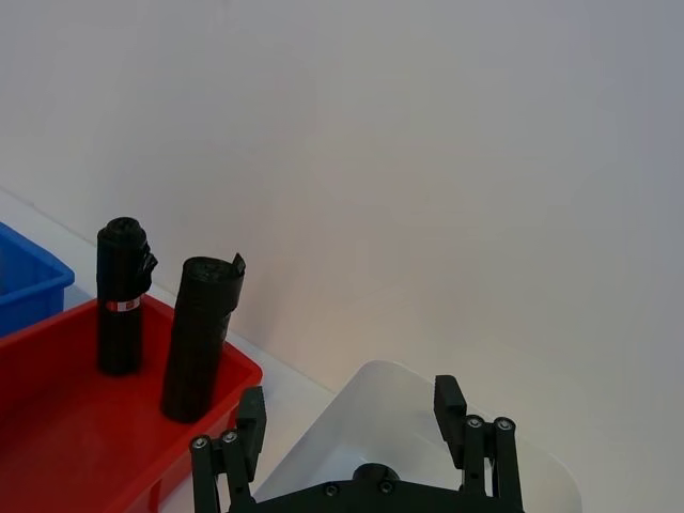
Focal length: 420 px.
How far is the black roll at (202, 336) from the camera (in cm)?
35.4
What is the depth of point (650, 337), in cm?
32.5
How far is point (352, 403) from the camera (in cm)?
38.7
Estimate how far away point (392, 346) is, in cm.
43.4
